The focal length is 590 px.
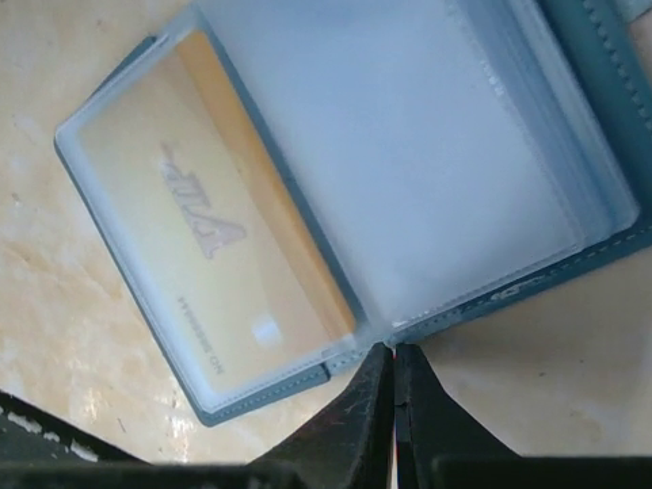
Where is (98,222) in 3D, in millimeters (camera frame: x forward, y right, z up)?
(188, -67, 6)

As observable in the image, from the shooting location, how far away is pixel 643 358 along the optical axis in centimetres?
11.9

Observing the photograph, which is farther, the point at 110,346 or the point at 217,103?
the point at 110,346

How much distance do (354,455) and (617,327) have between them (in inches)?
2.96

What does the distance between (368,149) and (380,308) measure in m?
0.039

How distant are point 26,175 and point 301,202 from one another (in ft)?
0.385

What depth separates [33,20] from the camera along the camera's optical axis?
0.643 ft

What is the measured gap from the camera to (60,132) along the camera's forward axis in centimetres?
18.9

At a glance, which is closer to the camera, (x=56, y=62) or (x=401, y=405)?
(x=401, y=405)

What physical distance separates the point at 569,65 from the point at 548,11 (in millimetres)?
11

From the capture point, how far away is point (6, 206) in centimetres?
22.6

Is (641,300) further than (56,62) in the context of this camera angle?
No

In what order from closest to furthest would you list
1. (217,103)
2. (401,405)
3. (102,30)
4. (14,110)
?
(401,405) → (217,103) → (102,30) → (14,110)

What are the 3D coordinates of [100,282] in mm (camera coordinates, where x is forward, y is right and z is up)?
(209, -74, -13)

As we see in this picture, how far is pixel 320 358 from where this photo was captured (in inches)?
6.13

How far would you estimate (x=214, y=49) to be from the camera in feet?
0.495

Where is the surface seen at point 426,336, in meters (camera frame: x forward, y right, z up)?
(0.144, 0.025, -0.023)

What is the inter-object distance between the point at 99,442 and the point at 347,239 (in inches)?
5.84

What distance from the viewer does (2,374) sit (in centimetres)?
25.6

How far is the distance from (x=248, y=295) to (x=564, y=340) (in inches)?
3.25

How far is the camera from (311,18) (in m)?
0.133

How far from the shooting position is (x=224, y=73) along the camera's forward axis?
0.495ft

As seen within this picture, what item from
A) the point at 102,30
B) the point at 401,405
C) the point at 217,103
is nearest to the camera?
the point at 401,405
